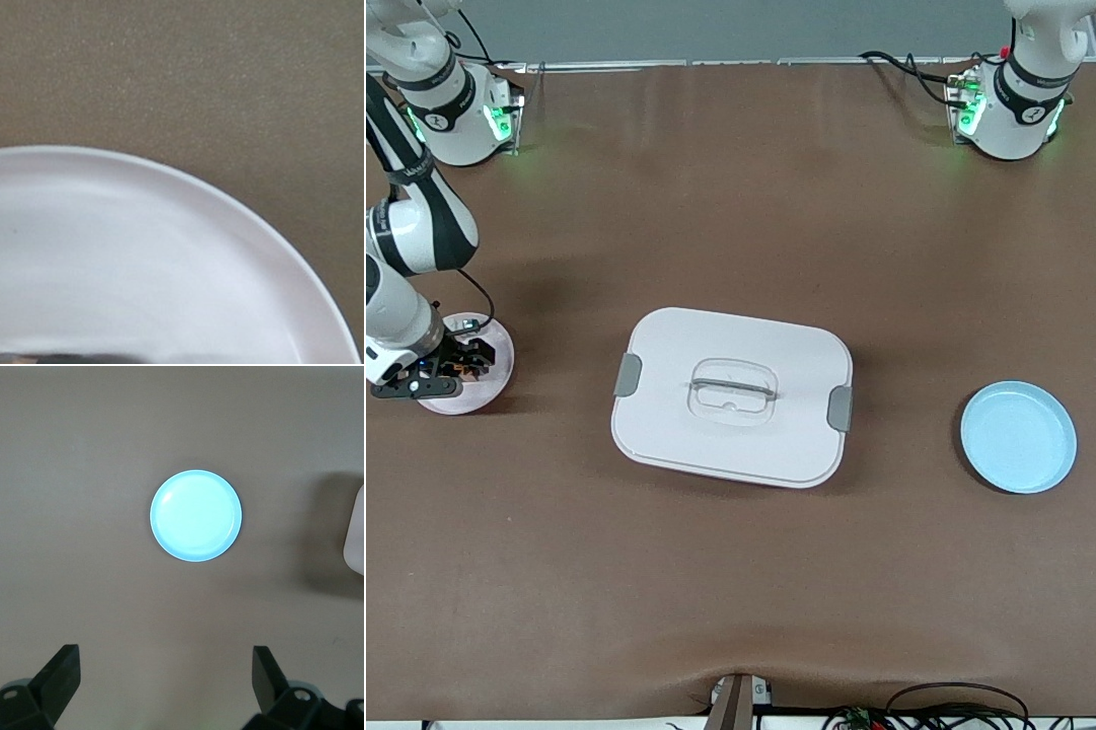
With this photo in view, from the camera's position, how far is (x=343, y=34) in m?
0.17

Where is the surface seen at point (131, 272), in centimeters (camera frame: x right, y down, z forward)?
(-1.4, 2.6, 15.5)

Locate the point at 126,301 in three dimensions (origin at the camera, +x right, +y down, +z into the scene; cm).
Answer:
(-1.6, 3.5, 15.6)

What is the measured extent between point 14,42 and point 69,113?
0.081ft

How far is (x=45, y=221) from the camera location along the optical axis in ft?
0.48

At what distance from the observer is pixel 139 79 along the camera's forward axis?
6.15 inches

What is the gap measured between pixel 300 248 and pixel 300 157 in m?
0.03

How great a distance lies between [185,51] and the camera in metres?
0.16

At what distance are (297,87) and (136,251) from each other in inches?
2.62

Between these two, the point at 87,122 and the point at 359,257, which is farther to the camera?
the point at 359,257

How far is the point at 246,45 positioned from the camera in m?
0.16

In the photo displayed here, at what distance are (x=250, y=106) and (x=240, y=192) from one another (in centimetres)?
2.5

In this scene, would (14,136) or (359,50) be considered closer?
(14,136)

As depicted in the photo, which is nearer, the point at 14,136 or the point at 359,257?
the point at 14,136

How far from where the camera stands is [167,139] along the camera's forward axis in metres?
0.16

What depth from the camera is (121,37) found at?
154 mm

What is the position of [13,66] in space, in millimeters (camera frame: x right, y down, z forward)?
(-47, -32, 148)

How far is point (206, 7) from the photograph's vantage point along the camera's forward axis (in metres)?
0.16

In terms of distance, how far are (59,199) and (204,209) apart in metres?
0.04

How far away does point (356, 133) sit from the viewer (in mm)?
172

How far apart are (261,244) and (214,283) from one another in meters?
0.02
